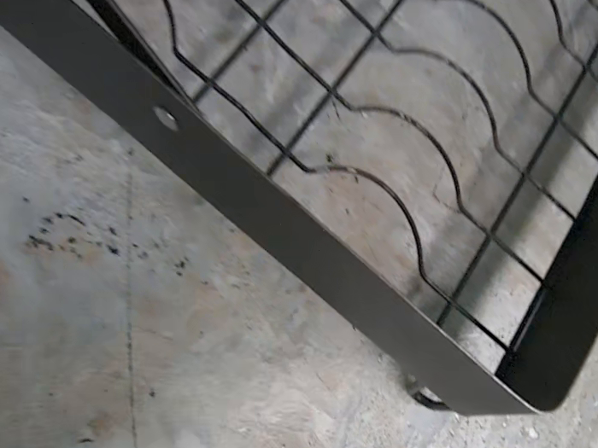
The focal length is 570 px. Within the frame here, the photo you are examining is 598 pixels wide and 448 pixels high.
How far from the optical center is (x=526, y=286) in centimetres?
26.6

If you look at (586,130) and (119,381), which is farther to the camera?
(586,130)

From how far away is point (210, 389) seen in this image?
220 millimetres

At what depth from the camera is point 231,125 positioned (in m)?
0.246

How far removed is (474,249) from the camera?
26.2cm

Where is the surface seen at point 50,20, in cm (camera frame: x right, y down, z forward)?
(-7.4, -5.6, 19.1)

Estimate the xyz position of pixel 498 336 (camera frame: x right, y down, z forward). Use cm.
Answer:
(9.3, 5.0, 25.6)

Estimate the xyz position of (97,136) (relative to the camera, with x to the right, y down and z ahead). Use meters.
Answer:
(-0.076, -0.030, 0.234)

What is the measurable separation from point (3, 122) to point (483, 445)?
229mm

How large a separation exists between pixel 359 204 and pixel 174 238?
7.8 cm

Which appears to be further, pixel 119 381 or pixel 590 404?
pixel 590 404

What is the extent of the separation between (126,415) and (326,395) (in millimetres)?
77

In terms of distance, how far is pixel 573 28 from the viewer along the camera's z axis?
30.9cm

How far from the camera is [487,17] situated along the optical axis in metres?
0.292

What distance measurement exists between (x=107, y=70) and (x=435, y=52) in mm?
153

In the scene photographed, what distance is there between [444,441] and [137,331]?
0.444 feet

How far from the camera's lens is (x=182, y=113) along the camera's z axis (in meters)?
0.177

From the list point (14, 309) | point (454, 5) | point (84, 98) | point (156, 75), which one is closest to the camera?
point (156, 75)

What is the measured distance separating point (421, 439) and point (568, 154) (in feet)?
0.518

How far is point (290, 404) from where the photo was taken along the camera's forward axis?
0.742 feet

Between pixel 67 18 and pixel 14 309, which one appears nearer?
pixel 67 18

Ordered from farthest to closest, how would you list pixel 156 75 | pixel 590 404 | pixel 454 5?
pixel 454 5, pixel 590 404, pixel 156 75

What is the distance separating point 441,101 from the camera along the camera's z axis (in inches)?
10.76
